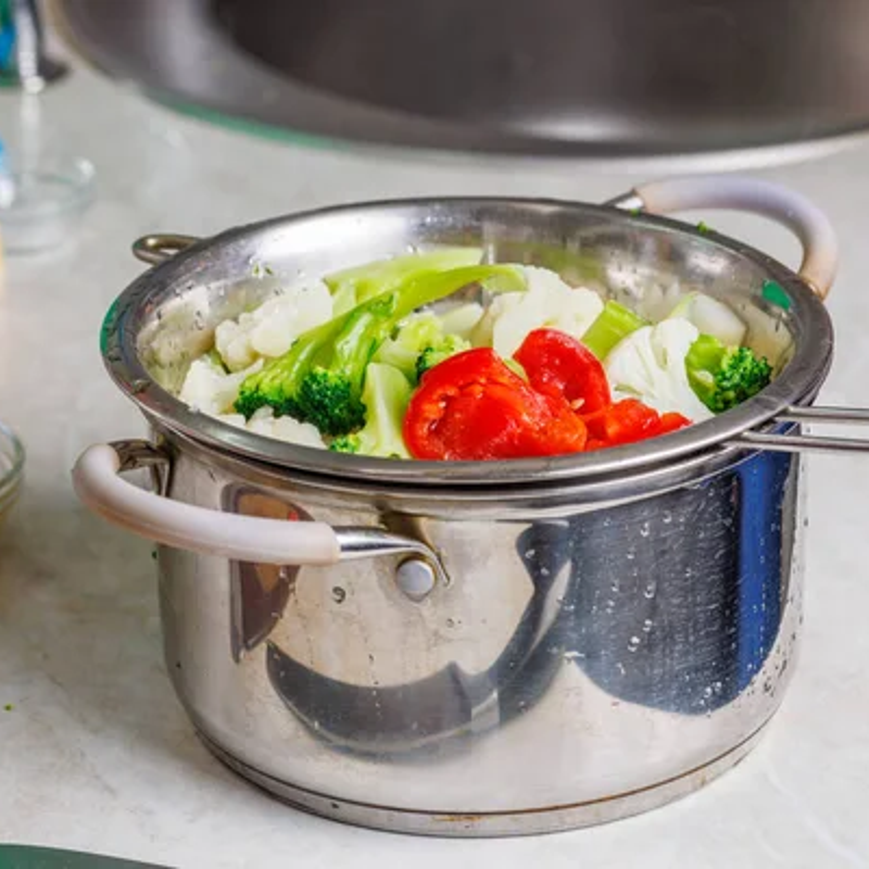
1. How far away from the viewer does the cauliflower floret at <535, 311> sit? Use centimetres.
~87.8 cm
